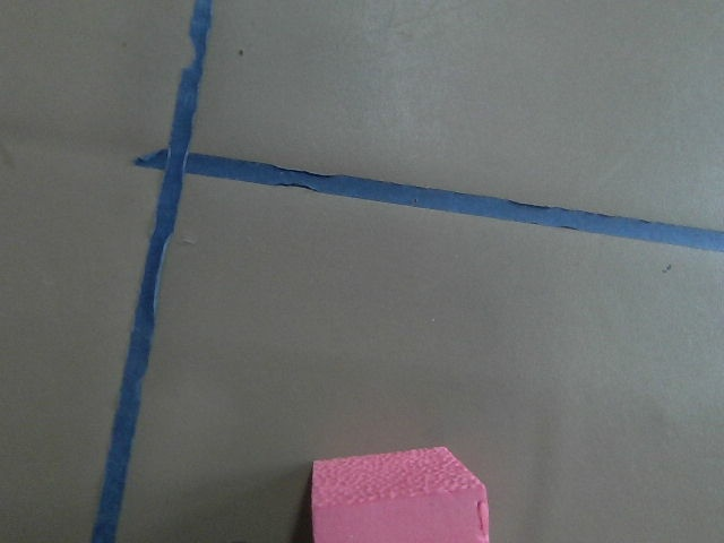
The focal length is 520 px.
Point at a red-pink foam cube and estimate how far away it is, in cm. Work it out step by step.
Position in the image: (411, 497)
Opposite edges: (312, 494), (485, 494)
Apparent size = 485 − 312 = 173 px
True size ≈ 6.1 cm
Distance = focal length × true size / apparent size = 520 × 6.1 / 173 = 18.3 cm
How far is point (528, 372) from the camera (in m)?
0.251
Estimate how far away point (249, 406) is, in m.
0.239
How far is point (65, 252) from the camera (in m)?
0.238
